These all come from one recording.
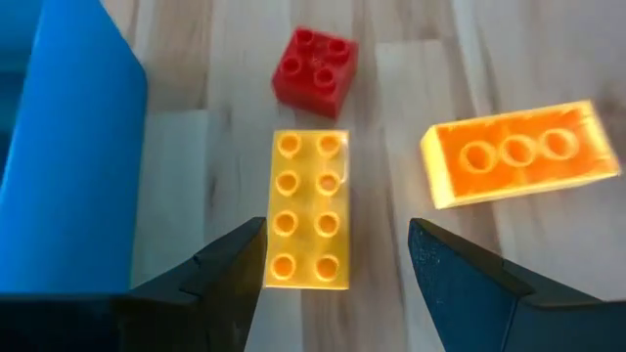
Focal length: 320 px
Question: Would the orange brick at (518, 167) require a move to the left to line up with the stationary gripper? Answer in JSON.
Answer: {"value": true}

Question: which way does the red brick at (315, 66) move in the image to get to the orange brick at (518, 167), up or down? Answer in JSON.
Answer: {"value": "down"}

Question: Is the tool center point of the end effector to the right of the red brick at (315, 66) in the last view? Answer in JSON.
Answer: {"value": true}

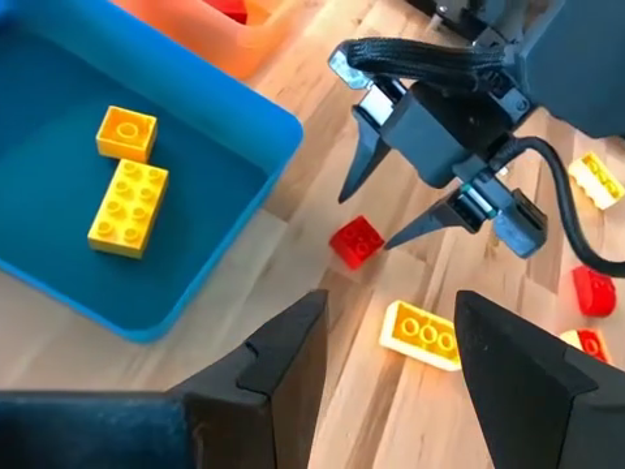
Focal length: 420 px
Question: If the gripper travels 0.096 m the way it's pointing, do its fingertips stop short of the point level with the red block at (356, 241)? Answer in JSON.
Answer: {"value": true}

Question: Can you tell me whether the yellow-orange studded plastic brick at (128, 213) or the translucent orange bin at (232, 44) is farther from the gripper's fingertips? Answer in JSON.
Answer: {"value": "translucent orange bin"}

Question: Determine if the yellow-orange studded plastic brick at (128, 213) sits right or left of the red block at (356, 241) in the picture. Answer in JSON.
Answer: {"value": "left"}

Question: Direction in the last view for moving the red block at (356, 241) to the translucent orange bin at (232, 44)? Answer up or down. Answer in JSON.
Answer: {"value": "up"}

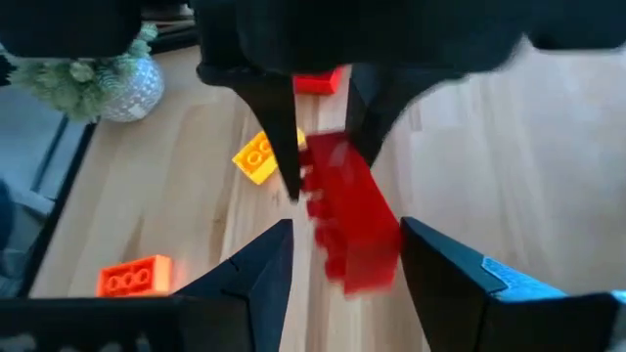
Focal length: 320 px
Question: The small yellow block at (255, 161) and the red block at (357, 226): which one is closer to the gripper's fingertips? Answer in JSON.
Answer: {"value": "red block"}

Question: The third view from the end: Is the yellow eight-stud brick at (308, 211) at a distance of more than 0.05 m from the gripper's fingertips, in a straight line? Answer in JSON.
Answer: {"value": false}

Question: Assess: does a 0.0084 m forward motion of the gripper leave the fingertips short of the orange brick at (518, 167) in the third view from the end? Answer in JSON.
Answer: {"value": true}

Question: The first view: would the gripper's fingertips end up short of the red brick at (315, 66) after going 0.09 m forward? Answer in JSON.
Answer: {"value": false}

